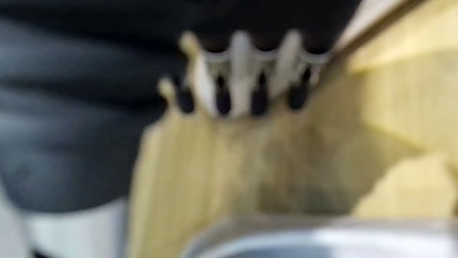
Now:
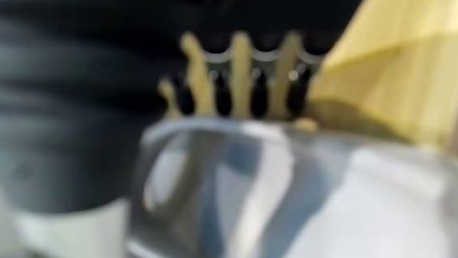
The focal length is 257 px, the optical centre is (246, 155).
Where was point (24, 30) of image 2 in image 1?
on the gripper
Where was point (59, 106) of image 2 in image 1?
on the gripper
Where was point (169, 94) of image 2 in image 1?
on the gripper
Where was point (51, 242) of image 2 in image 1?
on the gripper
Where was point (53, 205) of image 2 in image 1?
on the gripper
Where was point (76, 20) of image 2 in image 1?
on the gripper
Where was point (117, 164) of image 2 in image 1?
on the gripper
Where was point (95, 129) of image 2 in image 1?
on the gripper
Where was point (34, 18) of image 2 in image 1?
on the gripper
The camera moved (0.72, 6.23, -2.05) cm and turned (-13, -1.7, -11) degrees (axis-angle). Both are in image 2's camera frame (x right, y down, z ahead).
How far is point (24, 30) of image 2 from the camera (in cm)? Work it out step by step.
Match in image 1: it moves with the camera, so can't triangulate
Estimated depth ≈ 4.9 cm
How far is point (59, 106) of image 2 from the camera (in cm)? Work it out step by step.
Match in image 1: it moves with the camera, so can't triangulate
Estimated depth ≈ 5.9 cm
